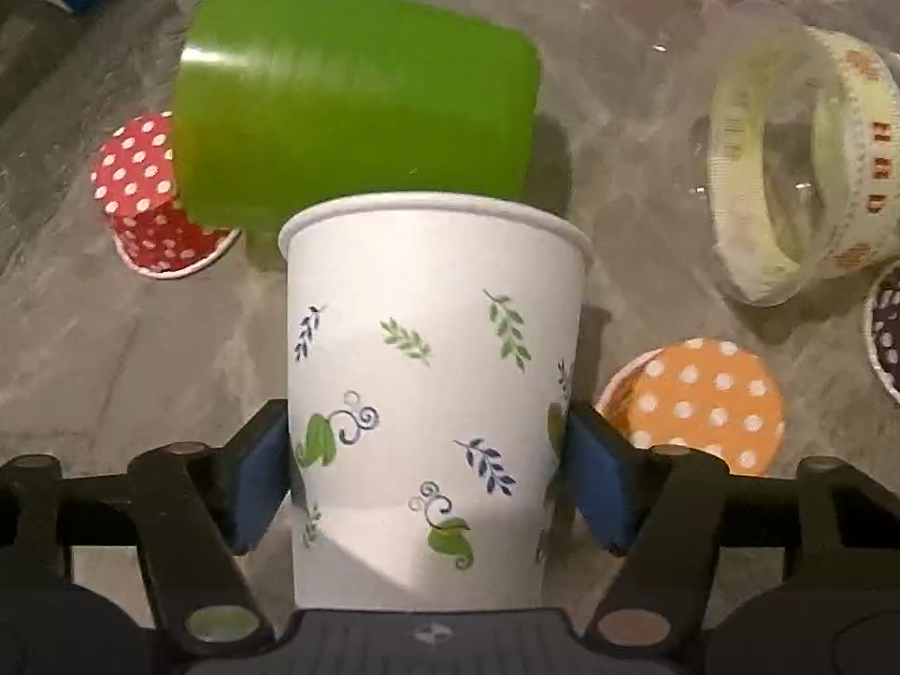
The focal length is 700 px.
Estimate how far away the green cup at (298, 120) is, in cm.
16.4
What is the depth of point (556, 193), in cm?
20.6
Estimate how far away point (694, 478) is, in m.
0.093
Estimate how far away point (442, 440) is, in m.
0.117
